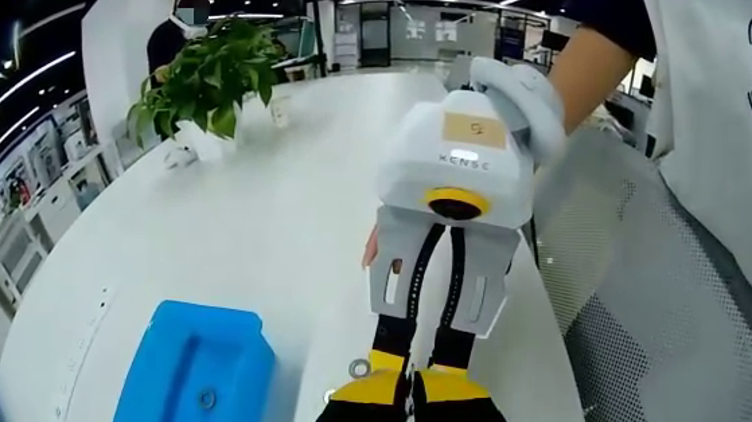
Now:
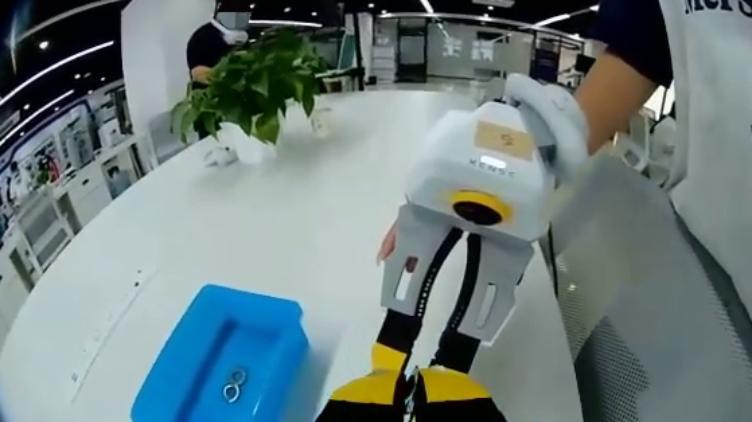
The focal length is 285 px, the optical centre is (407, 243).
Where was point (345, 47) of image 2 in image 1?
[305, 35]
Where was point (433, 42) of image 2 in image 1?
[396, 25]
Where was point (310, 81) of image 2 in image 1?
[265, 69]
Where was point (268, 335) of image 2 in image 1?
[233, 349]
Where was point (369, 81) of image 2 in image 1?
[332, 68]
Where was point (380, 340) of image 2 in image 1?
moved
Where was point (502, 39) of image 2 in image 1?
[466, 19]
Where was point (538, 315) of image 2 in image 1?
[524, 301]
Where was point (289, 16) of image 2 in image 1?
[250, 9]
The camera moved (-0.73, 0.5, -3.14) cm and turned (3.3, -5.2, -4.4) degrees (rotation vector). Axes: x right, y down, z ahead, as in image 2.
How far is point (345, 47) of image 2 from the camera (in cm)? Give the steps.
In image 1: (305, 35)
Lens distortion: too large to triangulate
Depth by eye ≈ 144.3 cm
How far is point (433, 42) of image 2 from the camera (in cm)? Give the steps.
In image 1: (396, 25)
Lens distortion: too large to triangulate
Depth by eye ≈ 533.2 cm
